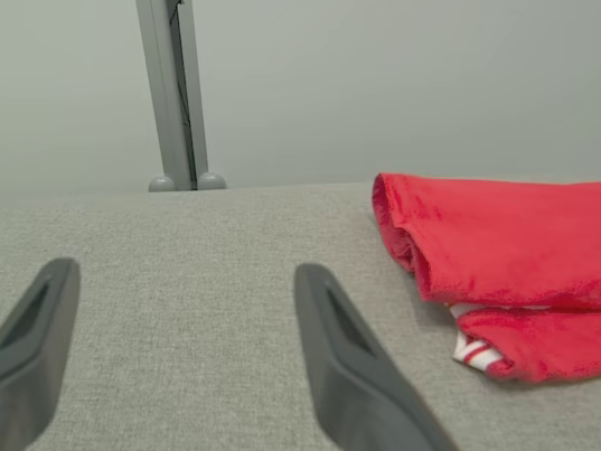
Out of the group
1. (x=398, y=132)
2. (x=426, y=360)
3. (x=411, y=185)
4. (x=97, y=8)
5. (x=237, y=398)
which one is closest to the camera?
(x=237, y=398)

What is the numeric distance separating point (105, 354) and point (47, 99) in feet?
1.699

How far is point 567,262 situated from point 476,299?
0.056 meters

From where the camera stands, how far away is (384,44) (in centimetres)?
67.1

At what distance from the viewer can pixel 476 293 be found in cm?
28.5

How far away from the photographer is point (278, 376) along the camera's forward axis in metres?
0.264

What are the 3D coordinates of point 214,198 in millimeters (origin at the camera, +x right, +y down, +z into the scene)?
(-72, -23, 449)

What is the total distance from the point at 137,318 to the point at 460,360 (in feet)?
0.555

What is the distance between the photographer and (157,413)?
241 millimetres

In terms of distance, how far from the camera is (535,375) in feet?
0.858

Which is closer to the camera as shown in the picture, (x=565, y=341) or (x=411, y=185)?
(x=565, y=341)

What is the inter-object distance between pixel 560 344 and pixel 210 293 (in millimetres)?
177

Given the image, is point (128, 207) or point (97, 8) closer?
point (128, 207)

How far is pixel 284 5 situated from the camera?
2.102 ft

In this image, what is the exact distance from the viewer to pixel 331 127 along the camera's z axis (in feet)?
2.364

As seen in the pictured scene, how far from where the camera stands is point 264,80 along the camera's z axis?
68.5cm

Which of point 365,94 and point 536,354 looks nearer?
point 536,354

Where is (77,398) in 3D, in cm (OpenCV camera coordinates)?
(-10.7, 8.4, 24.6)

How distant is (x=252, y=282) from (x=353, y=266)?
2.46 inches

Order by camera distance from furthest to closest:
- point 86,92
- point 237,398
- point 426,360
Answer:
point 86,92 → point 426,360 → point 237,398

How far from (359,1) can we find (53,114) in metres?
0.406

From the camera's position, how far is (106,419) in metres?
0.237

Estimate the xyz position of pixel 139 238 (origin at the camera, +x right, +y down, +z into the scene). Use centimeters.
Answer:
(-11.4, 0.9, 37.4)
